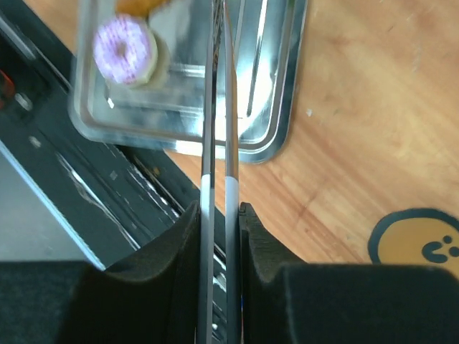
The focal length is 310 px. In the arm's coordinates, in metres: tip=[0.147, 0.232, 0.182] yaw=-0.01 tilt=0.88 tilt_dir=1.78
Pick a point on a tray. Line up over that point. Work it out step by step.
Tray: at (148, 116)
Going straight down, the gripper lands at: (273, 186)
Gap right in the picture: about -0.140 m
Gap up in the picture: about 0.077 m
Picture right, in the arm's axes = (cos(yaw), sin(yaw)) = (cos(-0.01), sin(-0.01)) = (1.000, -0.010)
Picture up, in the arm's axes = (-sin(yaw), cos(yaw)) = (0.010, 1.000)
Move = gap right * picture right + gap up * picture up = -0.140 * (1.000, -0.010) + 0.077 * (0.010, 1.000) = (-0.139, 0.078) m
New position = tip + move = (0.147, 0.232) + (-0.139, 0.078) = (0.008, 0.310) m
Distance to move = sqrt((-0.139)^2 + 0.078^2) = 0.159 m
Lined up already (within 0.02 m)? 0.159 >= 0.02, so no
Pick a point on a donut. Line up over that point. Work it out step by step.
Donut: at (125, 48)
Going straight down, the gripper lands at: (273, 186)
Gap right in the picture: about -0.149 m
Gap up in the picture: about 0.144 m
Picture right, in the arm's axes = (cos(yaw), sin(yaw)) = (cos(-0.01), sin(-0.01)) = (1.000, -0.010)
Picture up, in the arm's axes = (-sin(yaw), cos(yaw)) = (0.010, 1.000)
Move = gap right * picture right + gap up * picture up = -0.149 * (1.000, -0.010) + 0.144 * (0.010, 1.000) = (-0.148, 0.145) m
New position = tip + move = (0.147, 0.232) + (-0.148, 0.145) = (-0.001, 0.377) m
Distance to move = sqrt((-0.148)^2 + 0.145^2) = 0.207 m
Lined up already (within 0.02 m)? 0.207 >= 0.02, so no
